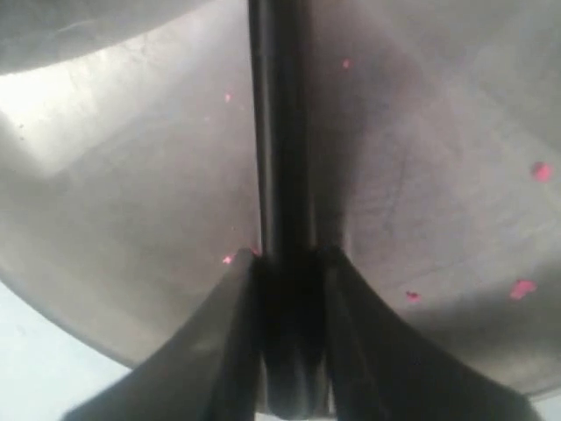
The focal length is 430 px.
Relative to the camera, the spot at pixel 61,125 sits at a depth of 12.3 cm.
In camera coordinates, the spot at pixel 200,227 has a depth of 12.5 cm.
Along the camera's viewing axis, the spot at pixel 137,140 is 12.1 cm out.
